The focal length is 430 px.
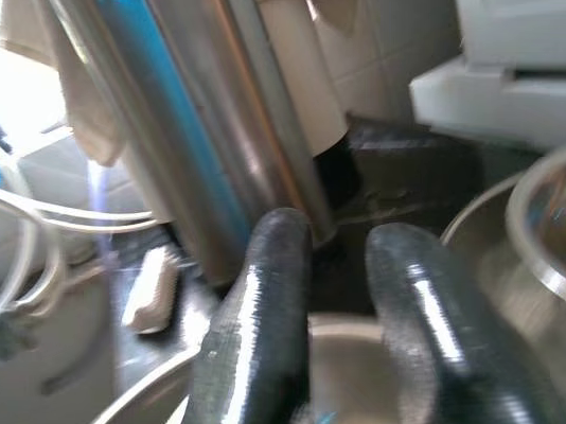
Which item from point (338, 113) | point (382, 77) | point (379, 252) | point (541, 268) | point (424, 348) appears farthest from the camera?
point (382, 77)

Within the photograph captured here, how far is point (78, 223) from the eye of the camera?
42.6 centimetres

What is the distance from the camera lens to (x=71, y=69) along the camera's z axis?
0.325 metres

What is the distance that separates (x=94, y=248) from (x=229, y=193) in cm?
27.6

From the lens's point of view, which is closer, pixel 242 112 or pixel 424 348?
pixel 424 348

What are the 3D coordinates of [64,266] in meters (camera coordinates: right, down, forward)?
(-0.193, 0.048, 0.370)

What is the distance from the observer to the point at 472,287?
0.222ft

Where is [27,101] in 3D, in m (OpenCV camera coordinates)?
(-0.296, -0.128, 0.487)

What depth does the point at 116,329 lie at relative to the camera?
0.334 meters

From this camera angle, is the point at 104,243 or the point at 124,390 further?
the point at 104,243

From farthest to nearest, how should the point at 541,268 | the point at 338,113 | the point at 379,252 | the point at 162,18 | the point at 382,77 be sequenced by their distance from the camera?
1. the point at 382,77
2. the point at 338,113
3. the point at 162,18
4. the point at 541,268
5. the point at 379,252

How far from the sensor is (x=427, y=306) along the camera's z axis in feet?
0.209

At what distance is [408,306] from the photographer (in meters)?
0.067

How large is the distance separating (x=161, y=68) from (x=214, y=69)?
0.032 meters

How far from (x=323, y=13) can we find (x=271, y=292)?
40.2 cm

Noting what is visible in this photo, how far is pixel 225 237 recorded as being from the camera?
0.301 metres

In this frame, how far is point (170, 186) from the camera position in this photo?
29.1cm

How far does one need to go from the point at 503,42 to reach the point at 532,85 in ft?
0.154

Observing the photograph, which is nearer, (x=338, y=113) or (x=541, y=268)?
(x=541, y=268)

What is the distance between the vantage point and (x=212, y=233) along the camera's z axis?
301mm

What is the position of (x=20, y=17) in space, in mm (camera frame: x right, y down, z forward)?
(-203, -151, 327)

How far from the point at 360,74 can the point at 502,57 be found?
0.211 meters

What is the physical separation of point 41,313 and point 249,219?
0.686ft
